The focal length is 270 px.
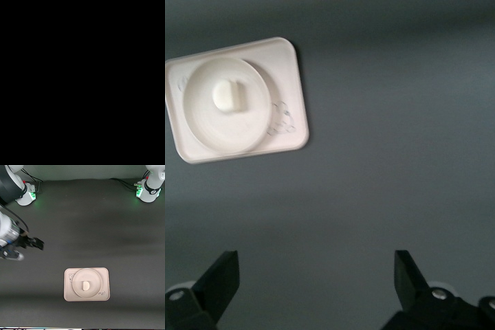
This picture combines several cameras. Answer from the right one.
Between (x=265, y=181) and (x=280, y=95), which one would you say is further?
(x=265, y=181)

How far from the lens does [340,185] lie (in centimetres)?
55.2

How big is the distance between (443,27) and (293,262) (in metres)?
0.561

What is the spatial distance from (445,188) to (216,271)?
1.589 ft

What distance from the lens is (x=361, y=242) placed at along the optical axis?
56.7 centimetres

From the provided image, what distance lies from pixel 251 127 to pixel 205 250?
32.3 centimetres

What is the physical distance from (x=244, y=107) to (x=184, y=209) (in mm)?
286

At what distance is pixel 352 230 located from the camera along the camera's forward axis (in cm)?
56.5

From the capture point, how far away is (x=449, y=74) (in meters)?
0.483

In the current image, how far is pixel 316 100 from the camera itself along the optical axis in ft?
1.734

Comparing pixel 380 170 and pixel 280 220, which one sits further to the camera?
pixel 280 220

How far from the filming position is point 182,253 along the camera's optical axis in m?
0.644

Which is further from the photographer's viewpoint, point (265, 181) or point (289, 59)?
point (265, 181)

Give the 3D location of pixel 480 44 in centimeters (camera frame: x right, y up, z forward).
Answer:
(26.7, 21.3, 46.7)

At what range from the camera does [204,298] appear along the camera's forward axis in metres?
0.115

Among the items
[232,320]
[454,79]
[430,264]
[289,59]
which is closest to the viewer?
[454,79]

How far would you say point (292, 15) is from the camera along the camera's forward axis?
508 mm

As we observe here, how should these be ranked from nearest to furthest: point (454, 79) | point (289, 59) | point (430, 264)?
point (454, 79), point (289, 59), point (430, 264)

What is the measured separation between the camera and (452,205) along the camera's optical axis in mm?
525

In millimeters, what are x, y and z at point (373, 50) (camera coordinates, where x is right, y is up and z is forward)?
(82, 214, 496)

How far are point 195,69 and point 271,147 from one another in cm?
21.9

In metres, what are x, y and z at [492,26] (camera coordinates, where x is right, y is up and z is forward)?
(0.283, 0.241, 0.460)

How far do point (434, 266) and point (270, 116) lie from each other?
1.513 feet
